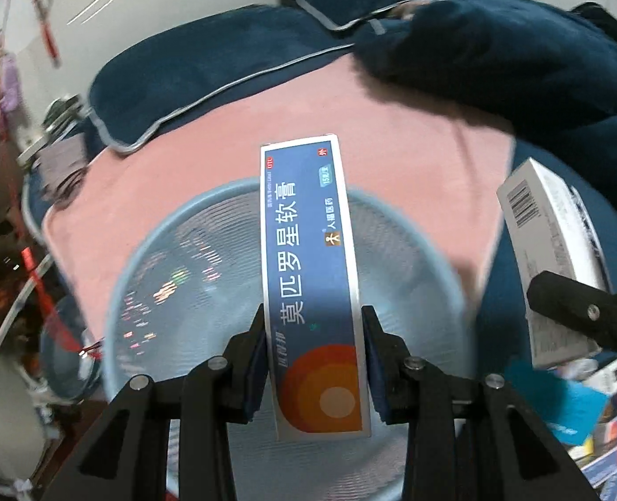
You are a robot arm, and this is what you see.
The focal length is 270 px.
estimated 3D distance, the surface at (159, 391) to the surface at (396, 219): 16.3 cm
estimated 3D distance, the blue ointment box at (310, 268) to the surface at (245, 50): 49.6 cm
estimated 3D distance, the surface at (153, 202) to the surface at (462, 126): 47.1 cm
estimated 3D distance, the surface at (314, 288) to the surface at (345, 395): 4.3 cm
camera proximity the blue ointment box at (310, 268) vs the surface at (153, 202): the blue ointment box at (310, 268)
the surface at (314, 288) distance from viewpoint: 10.3 cm
